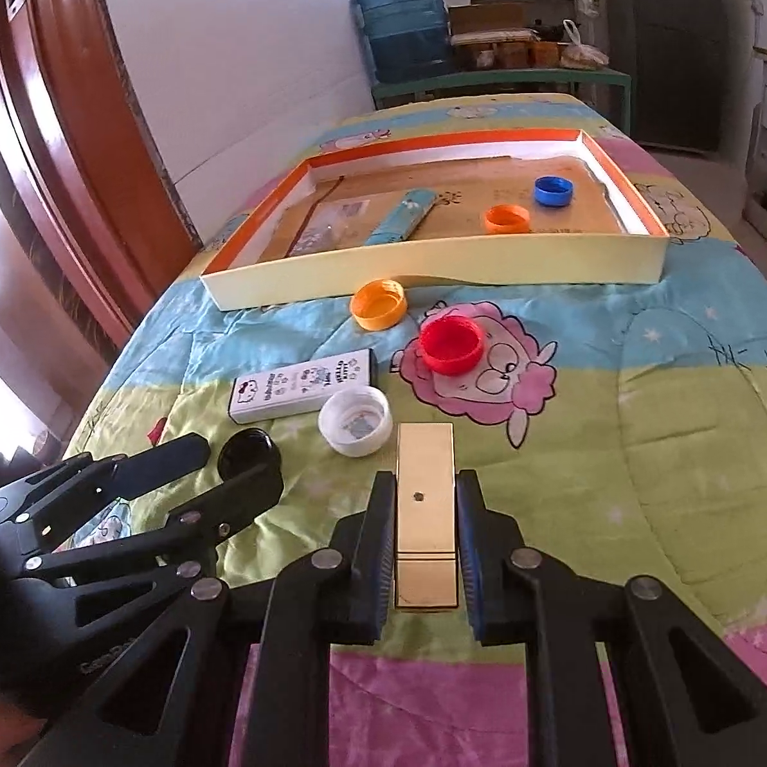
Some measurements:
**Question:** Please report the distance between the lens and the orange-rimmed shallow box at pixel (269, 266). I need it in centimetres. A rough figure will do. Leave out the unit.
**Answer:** 22

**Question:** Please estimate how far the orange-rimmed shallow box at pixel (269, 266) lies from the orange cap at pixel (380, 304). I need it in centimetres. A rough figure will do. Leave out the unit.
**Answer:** 7

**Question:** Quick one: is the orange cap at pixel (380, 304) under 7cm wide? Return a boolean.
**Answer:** True

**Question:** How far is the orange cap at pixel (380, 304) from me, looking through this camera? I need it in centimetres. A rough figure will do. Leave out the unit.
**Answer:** 22

